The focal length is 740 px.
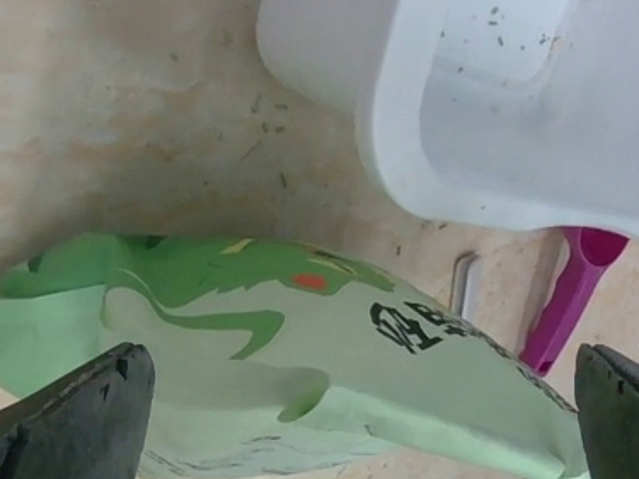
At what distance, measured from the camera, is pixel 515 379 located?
0.237m

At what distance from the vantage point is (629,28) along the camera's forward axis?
1.577 ft

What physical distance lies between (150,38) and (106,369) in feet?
0.794

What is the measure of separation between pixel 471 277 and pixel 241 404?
1.162 feet

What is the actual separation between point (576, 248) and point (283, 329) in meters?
0.365

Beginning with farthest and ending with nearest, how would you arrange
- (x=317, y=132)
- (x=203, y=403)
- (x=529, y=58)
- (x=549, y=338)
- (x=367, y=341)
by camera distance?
(x=549, y=338)
(x=529, y=58)
(x=317, y=132)
(x=367, y=341)
(x=203, y=403)

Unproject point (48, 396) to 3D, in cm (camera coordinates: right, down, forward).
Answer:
(-4.1, 2.4, 11.3)

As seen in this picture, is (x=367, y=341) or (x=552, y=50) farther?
(x=552, y=50)

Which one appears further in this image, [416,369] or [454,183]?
[454,183]

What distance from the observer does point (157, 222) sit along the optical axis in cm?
37.3

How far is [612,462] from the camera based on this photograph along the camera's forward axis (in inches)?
4.77

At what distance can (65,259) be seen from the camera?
12.13 inches

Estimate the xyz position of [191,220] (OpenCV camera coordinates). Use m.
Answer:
(-0.065, -0.009, 0.384)

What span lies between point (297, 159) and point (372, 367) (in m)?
0.216

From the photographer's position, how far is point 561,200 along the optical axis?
1.016ft

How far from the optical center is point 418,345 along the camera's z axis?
0.232 metres

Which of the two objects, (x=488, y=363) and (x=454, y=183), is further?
(x=454, y=183)

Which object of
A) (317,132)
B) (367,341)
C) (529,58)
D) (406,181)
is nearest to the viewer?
(367,341)

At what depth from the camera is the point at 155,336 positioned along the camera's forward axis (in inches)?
9.43

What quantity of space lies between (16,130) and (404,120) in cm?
17.5

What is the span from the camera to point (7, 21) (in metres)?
0.304

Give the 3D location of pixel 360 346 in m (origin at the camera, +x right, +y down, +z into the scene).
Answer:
(0.012, 0.032, 0.220)

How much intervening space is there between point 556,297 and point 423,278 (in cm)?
13.2
